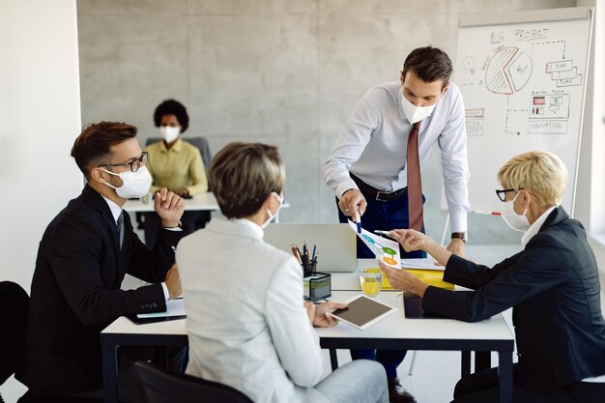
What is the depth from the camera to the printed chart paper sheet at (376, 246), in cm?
248.3
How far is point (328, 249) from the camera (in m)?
2.668
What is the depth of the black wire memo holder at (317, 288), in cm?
234.4
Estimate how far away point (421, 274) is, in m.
2.494
